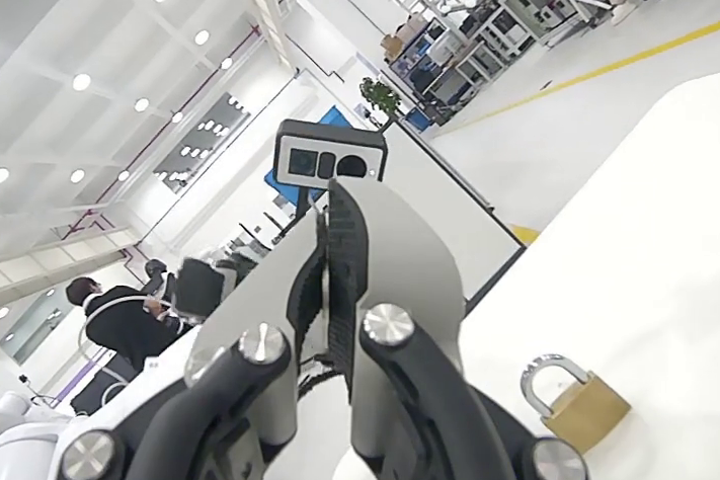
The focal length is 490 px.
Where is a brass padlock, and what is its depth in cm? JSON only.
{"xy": [586, 411], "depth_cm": 28.9}
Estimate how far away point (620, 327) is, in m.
0.346
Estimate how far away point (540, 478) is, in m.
0.067
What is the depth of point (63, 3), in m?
4.227
